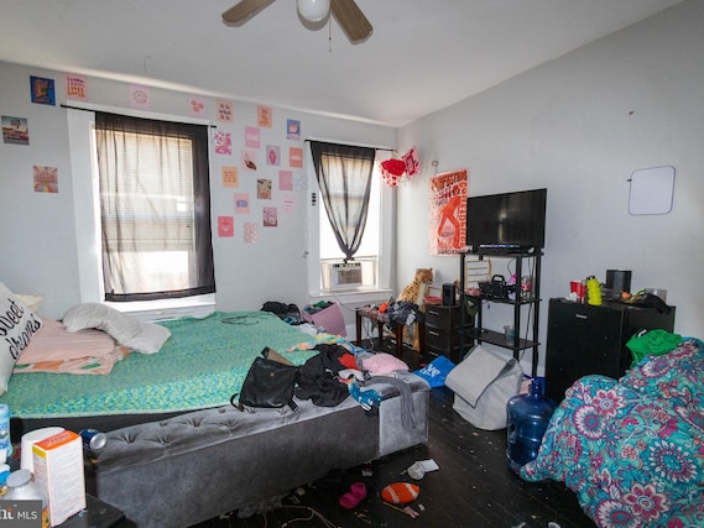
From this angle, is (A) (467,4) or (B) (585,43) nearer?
(A) (467,4)

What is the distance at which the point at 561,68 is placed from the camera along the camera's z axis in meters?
2.87

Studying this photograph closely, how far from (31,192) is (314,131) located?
267 cm

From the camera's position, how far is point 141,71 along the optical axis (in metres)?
3.06

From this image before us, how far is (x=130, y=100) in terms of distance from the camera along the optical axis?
10.8 feet

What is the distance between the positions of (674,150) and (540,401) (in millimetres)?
1792

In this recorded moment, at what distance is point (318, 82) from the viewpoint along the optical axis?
3298mm

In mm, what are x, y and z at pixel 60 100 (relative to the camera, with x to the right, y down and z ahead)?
(-2451, -1371, 3049)

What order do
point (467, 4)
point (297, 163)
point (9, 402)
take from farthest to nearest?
point (297, 163) > point (467, 4) > point (9, 402)

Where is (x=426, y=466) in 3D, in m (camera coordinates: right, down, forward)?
(0.42, 1.16, 2.07)

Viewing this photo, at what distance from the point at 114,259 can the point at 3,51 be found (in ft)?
5.58

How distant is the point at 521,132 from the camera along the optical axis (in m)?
3.20

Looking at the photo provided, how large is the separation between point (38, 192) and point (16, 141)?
41cm

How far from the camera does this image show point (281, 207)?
403cm

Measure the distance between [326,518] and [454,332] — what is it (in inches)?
86.8

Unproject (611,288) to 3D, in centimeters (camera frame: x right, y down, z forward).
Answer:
(178, 17, 248)

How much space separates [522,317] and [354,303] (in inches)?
76.9

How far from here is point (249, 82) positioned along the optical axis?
129 inches

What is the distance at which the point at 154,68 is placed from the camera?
3.02 m

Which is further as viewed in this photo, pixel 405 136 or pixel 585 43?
pixel 405 136

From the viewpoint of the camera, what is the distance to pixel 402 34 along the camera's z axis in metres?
2.52

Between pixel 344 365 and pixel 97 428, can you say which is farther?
pixel 344 365

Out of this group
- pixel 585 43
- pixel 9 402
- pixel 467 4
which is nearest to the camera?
pixel 9 402
